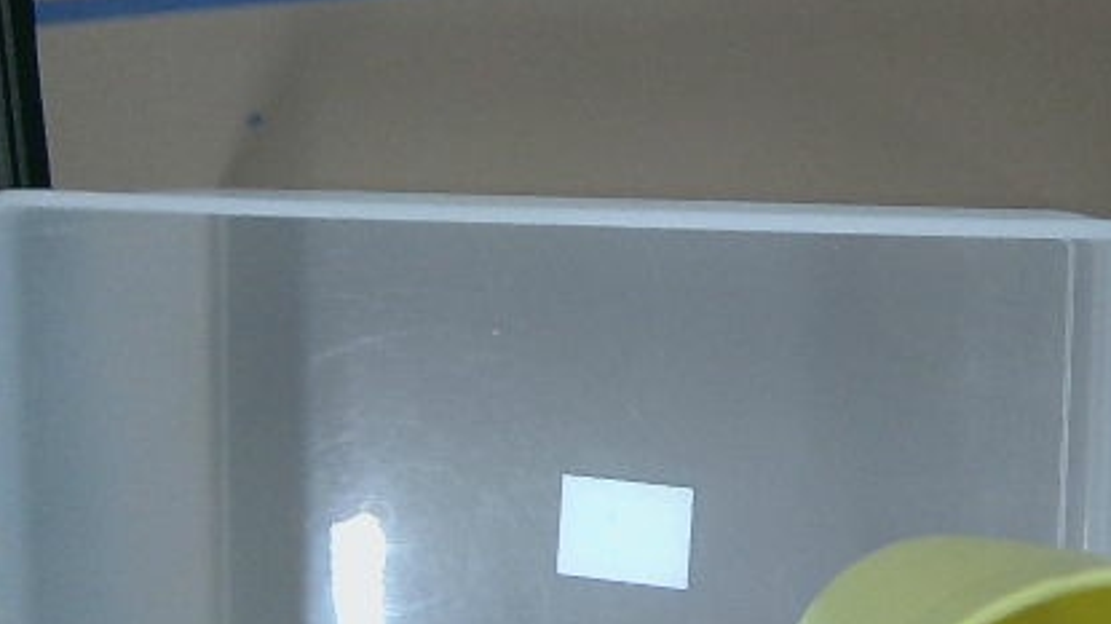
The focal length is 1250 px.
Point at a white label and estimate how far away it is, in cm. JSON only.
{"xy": [619, 526], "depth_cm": 42.0}
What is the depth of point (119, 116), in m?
0.438
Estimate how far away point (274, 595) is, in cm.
44.1
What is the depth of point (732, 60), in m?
0.405
